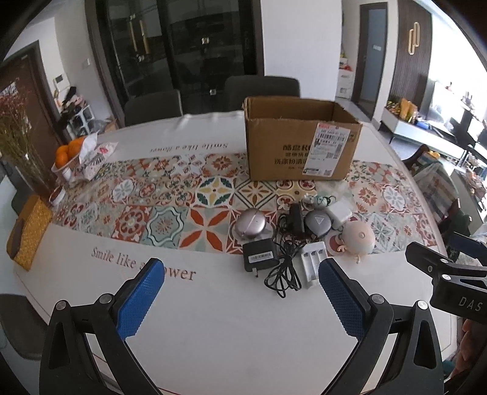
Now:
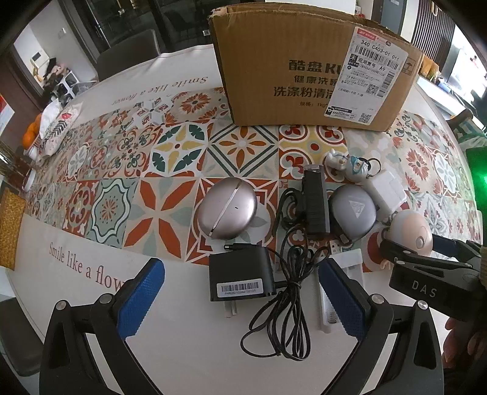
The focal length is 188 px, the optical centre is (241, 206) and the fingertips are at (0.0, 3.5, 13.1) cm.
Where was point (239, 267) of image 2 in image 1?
[259, 247]
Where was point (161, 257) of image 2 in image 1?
[209, 251]
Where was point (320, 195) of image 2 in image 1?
[299, 215]
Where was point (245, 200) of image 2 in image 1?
[260, 219]
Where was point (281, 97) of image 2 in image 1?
[278, 164]
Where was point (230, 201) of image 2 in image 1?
[253, 219]
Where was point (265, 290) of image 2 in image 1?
[274, 257]
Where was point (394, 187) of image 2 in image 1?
[342, 209]
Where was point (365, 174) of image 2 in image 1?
[325, 204]
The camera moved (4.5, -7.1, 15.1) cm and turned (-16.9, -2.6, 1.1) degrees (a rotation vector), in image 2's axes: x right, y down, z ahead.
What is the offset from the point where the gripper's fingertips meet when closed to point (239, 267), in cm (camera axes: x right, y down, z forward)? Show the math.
Match in image 1: (259, 247)
Lens distortion: small
Corrected for the turn = (259, 247) rotated by (16.9, 2.6, -1.1) degrees = (268, 191)
Parallax in y = 191 - 267 = -76 px
Pixels from centre = 191 - 206 = -15 px
Depth = (focal length · move down - pixels from centre · move ahead) / parallax = (188 · (-7.1) - (-15) · 15.1) / (-76) = (-1334.8 - (-226.5)) / (-76) = -1108.3 / (-76) = 14.6 cm
Right of the camera ≈ -0.2 cm
Down from the camera ≈ 4.9 cm
From the fingertips = (right, down, depth) - fingertips = (-0.2, 4.9, 14.6) - (0.0, 3.5, 13.1) = (-0.2, 1.4, 1.5) cm
Would closing now pinch that exact spot? maybe
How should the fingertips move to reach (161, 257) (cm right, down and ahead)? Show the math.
Match in image 1: (209, 251)
Lens distortion: small
Corrected for the turn = (209, 251) rotated by (16.9, 2.6, -1.1) degrees = (219, 195)
Parallax in y = 195 - 257 = -62 px
Pixels from centre = 195 - 206 = -11 px
Depth = (focal length · move down - pixels from centre · move ahead) / parallax = (188 · (-7.1) - (-11) · 15.1) / (-62) = (-1334.8 - (-166.1)) / (-62) = -1168.7 / (-62) = 18.9 cm
Right of the camera ≈ -8.9 cm
Down from the camera ≈ 5.6 cm
From the fingertips = (right, down, depth) - fingertips = (-8.9, 5.6, 18.9) - (0.0, 3.5, 13.1) = (-8.9, 2.1, 5.8) cm
Would closing now pinch that exact spot? no
